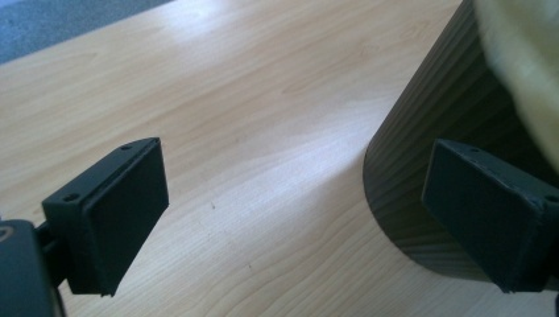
Between pixel (x=307, y=184) and pixel (x=454, y=227), the object deeper in the scene is pixel (x=307, y=184).
Between pixel (x=396, y=38) and pixel (x=205, y=301), the object deeper in the scene is pixel (x=396, y=38).
Between pixel (x=443, y=219) and pixel (x=467, y=94), the object deeper in the scene is pixel (x=467, y=94).
